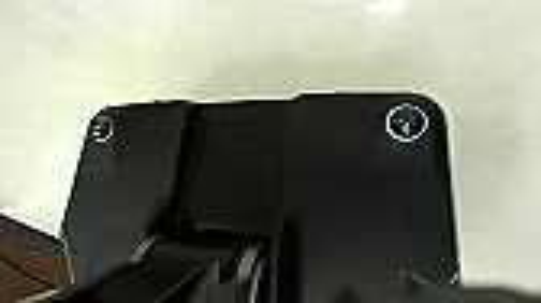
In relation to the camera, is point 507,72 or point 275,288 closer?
point 275,288

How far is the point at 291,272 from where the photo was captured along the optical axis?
1.312 ft

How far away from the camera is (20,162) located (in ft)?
3.478

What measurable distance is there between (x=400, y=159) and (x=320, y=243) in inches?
6.39

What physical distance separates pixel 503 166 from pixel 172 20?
96.7 centimetres

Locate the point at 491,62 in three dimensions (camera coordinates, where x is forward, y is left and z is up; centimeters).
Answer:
(65.9, -50.2, 20.1)

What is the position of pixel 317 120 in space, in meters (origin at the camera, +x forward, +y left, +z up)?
(0.448, -0.073, 0.047)

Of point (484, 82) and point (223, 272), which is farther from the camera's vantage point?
point (484, 82)

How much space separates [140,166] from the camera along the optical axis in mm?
522

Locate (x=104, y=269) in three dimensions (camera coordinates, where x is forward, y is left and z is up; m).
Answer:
(0.482, 0.274, -0.196)

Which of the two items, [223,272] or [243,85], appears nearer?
[223,272]

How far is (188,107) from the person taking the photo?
0.533 metres

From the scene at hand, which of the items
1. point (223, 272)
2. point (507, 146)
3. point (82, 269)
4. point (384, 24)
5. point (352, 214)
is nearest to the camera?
point (223, 272)

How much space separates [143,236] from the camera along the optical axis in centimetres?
47.5

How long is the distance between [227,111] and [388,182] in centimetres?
31.3

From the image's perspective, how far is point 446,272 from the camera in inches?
14.47

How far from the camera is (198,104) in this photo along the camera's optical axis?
56.2cm

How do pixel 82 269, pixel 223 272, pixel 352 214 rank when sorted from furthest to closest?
pixel 82 269, pixel 352 214, pixel 223 272

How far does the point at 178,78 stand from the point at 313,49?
412 millimetres

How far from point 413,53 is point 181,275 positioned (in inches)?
27.57

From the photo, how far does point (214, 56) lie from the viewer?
2.824 ft

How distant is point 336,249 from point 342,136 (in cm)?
16.1

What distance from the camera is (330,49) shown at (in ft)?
2.513
